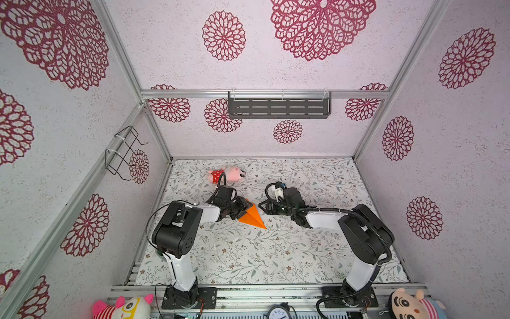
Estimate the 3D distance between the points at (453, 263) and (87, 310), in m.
1.260
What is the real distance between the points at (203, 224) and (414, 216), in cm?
93.6
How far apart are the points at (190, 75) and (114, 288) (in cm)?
95.1
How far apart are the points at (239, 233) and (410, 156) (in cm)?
83.8
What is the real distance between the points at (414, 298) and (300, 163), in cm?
78.5
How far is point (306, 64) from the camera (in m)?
0.866
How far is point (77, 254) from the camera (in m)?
0.630
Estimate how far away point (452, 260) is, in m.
0.678
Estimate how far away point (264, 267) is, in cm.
83.0
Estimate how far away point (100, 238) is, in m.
0.725
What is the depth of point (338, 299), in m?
0.747
